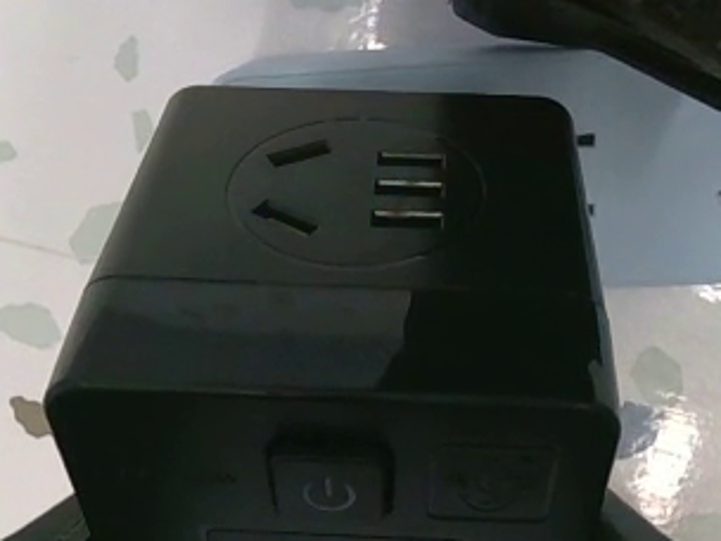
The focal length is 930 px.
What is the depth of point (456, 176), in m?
0.116
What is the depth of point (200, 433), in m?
0.094
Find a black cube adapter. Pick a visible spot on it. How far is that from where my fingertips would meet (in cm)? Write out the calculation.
Where the fingertips would meet: at (350, 476), depth ≈ 14.8 cm
Black cube adapter: at (330, 399), depth ≈ 9.0 cm
Ahead = object depth − fingertip depth = 9.0 − 14.8 = -5.8 cm
Right of the fingertips ≈ 0.1 cm
Down from the fingertips ≈ -1.7 cm
Straight-line distance = √(ahead² + right² + down²) = √((-5.8)² + 0.1² + (-1.7)²) = 6.0 cm
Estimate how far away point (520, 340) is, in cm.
9.4
